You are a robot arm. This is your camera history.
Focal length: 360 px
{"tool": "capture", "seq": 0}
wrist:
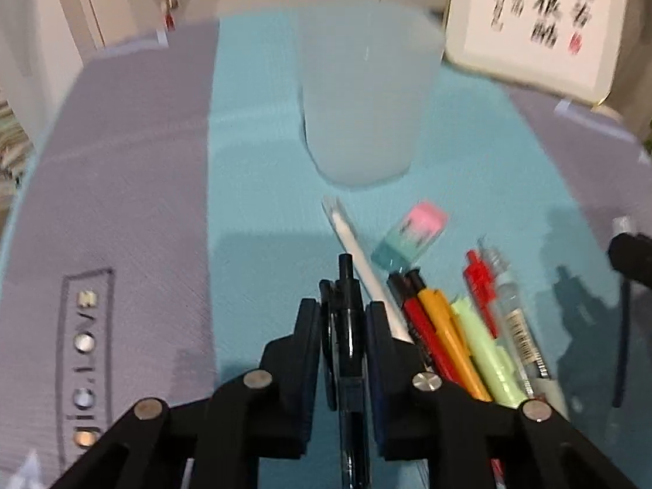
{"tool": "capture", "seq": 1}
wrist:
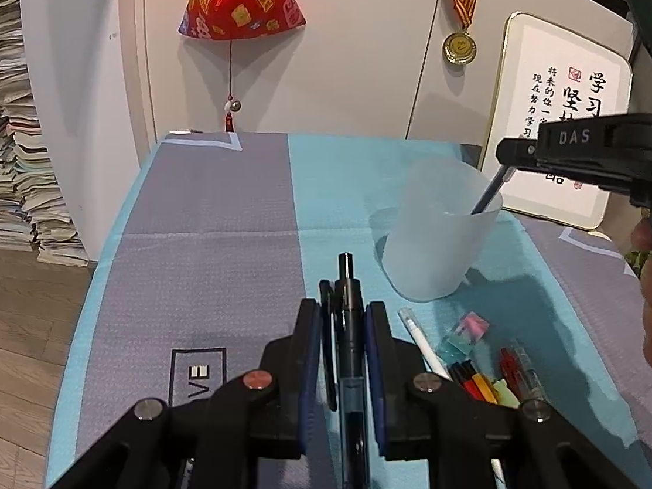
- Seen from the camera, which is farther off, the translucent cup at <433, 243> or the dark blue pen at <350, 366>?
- The translucent cup.
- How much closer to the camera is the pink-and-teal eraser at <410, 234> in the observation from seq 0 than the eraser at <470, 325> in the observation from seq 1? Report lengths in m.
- 0.067 m.
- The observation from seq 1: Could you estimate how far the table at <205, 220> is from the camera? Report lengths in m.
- 0.318 m.
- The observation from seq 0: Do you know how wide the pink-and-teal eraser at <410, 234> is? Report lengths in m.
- 0.022 m.
